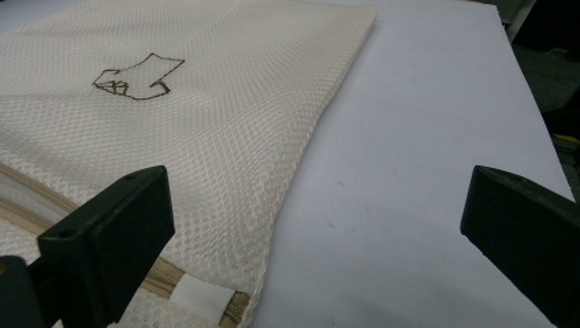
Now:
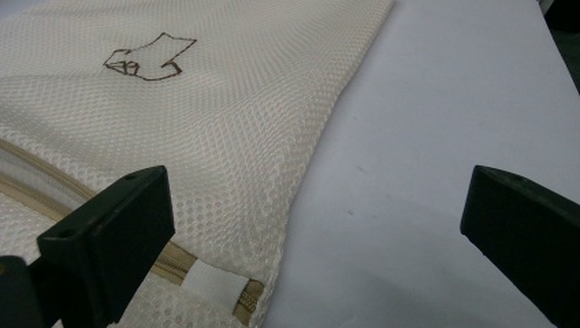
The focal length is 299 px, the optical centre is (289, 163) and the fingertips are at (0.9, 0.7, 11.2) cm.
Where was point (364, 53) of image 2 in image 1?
[345, 74]
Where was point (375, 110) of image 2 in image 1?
[355, 127]
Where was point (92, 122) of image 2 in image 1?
[81, 141]
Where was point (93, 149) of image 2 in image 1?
[83, 168]
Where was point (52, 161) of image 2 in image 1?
[42, 180]
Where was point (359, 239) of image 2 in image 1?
[340, 251]
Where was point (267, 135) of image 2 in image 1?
[252, 153]
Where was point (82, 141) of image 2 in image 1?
[71, 160]
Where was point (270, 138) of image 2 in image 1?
[255, 156]
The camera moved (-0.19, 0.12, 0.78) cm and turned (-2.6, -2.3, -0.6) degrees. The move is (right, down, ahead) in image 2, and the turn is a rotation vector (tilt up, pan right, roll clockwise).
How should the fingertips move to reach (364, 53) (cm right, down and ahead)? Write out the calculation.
Match in image 1: (345, 74)
Lens distortion: small
Corrected for the turn = (345, 74) rotated by (2.6, 2.3, 0.6) degrees = (359, 59)
Disparity in y = 59 - 53 = 6 px, too small to triangulate
Depth by eye ≈ 21.6 cm
Right of the camera = (x - centre x) · depth / focal length = (364 - 289) · 21.6 / 299 = 5.4 cm
Down from the camera = (y - centre y) · depth / focal length = (53 - 163) · 21.6 / 299 = -7.9 cm
From the fingertips = (right, down, depth) - fingertips = (5.4, -7.9, 21.6) - (0.9, 0.7, 11.2) = (4.5, -8.6, 10.4) cm
Is that point where the fingertips would close? no
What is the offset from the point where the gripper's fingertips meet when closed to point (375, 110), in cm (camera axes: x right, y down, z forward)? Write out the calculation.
Match in image 1: (355, 127)
Lens distortion: small
Corrected for the turn = (355, 127) rotated by (2.6, 2.3, 0.6) degrees = (369, 113)
Disparity in x = 369 - 375 = -6 px, too small to triangulate
Depth by eye ≈ 17.9 cm
Right of the camera = (x - centre x) · depth / focal length = (375 - 289) · 17.9 / 299 = 5.1 cm
Down from the camera = (y - centre y) · depth / focal length = (110 - 163) · 17.9 / 299 = -3.2 cm
From the fingertips = (right, down, depth) - fingertips = (5.1, -3.2, 17.9) - (0.9, 0.7, 11.2) = (4.2, -3.9, 6.7) cm
Is that point where the fingertips would close? no
